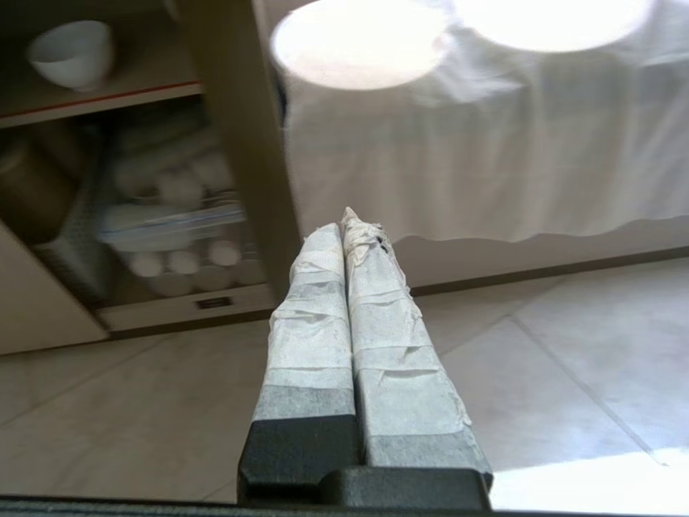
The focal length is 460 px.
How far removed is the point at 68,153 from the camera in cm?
86.8

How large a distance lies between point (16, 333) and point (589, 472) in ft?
3.532

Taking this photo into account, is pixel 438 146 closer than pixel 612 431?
Yes

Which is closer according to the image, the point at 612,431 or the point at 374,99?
the point at 374,99

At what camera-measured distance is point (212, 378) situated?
0.907 meters

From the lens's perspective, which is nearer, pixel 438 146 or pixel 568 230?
pixel 438 146

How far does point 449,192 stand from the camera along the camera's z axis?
2.394ft

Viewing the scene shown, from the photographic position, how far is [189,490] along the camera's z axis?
0.776 m

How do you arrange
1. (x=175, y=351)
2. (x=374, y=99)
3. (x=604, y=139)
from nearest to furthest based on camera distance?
(x=374, y=99)
(x=604, y=139)
(x=175, y=351)

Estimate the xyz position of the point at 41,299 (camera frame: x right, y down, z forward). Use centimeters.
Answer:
(-55.2, 7.4, 78.2)

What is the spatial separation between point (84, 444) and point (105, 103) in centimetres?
63.6

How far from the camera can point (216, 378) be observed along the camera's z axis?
2.969ft

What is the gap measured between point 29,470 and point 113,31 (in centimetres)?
82.0

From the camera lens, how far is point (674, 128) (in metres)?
0.700

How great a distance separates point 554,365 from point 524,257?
210 millimetres

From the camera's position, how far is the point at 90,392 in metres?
0.900

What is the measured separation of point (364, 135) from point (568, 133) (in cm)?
29.4

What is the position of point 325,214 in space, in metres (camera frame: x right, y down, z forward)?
(-0.033, -0.070, 0.726)

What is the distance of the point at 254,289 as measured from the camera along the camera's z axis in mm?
898

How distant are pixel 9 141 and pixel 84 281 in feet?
0.963

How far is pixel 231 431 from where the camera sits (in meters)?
0.837

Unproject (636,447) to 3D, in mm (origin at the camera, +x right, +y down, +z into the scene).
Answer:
(481, 314, 794)

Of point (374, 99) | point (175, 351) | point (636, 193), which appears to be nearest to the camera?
point (374, 99)
